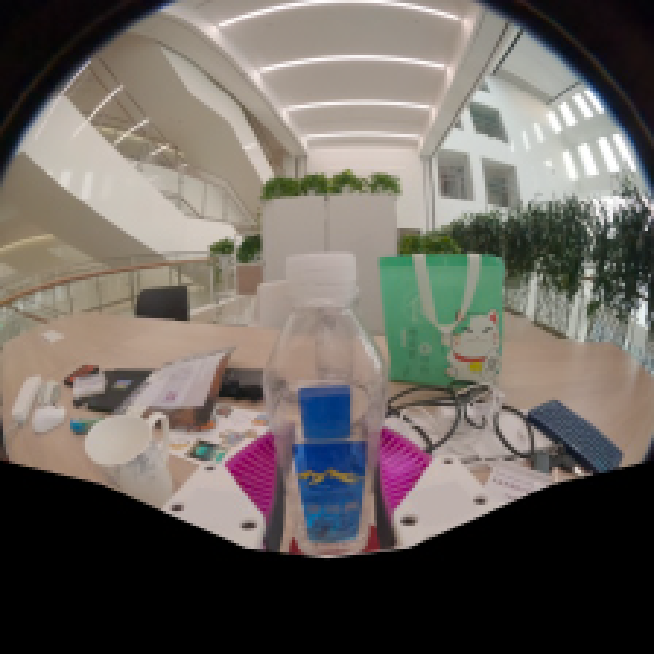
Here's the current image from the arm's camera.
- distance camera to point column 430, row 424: 1.1 feet
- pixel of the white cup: column 127, row 442
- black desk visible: no
